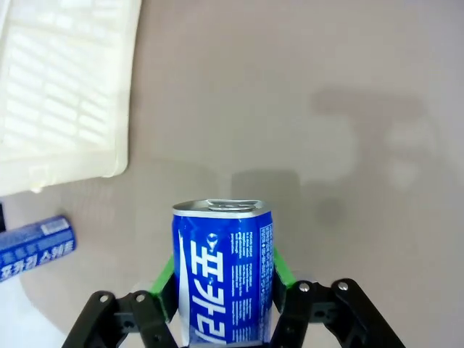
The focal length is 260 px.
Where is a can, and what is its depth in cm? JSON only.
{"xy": [221, 235], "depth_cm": 10.0}
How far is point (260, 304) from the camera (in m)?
0.104
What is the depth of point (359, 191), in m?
0.163
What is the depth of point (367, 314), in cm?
8.0
